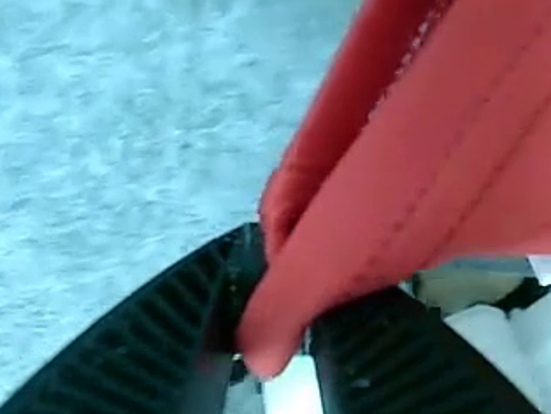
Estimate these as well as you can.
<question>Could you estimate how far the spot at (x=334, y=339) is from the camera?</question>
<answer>10.8 cm</answer>
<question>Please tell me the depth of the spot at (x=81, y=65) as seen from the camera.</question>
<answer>16.5 cm</answer>
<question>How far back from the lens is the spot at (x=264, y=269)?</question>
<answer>12.2 cm</answer>
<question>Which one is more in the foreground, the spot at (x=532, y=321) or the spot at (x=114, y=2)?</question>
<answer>the spot at (x=114, y=2)</answer>
